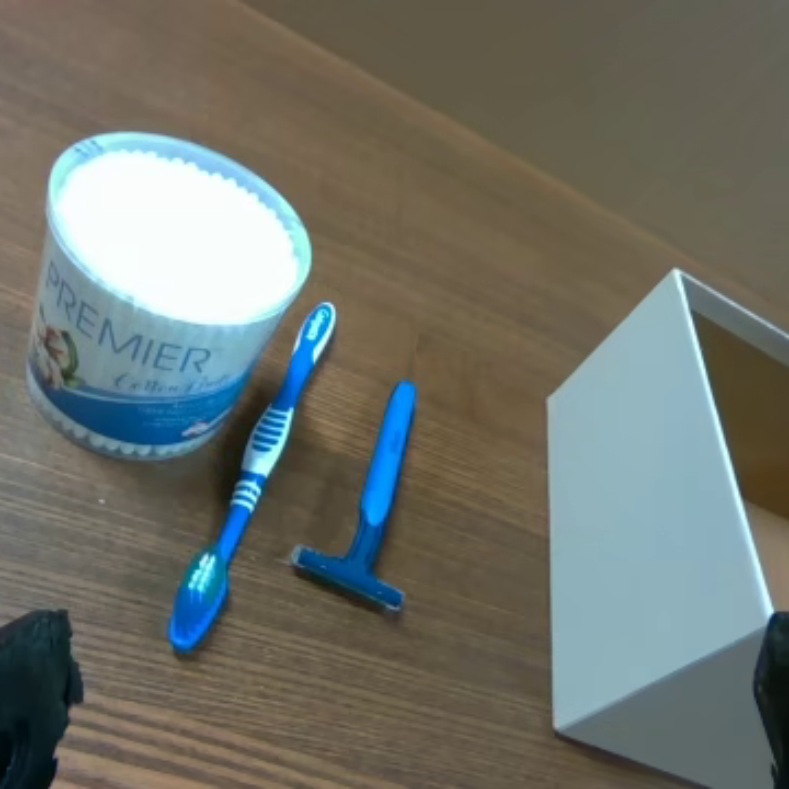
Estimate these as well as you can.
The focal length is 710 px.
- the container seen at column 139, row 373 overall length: 4.3 inches
